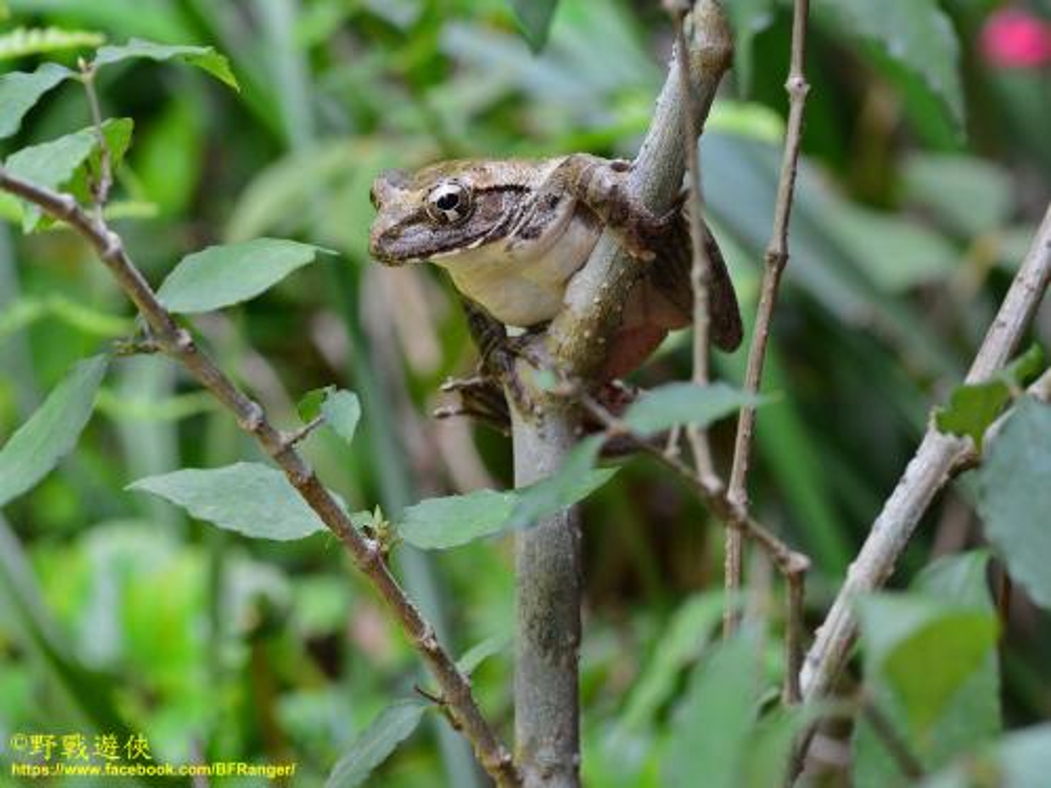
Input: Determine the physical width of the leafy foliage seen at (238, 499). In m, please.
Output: 0.011 m
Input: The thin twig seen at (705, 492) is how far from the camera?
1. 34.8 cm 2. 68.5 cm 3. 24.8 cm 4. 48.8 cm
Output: 1
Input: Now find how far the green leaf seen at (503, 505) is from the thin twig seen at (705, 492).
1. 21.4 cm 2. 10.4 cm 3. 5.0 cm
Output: 3
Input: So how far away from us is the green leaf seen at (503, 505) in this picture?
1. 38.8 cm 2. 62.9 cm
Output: 1
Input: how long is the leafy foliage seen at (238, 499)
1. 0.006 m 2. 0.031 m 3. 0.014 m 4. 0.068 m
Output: 2
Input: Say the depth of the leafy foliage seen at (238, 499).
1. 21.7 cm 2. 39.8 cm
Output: 2
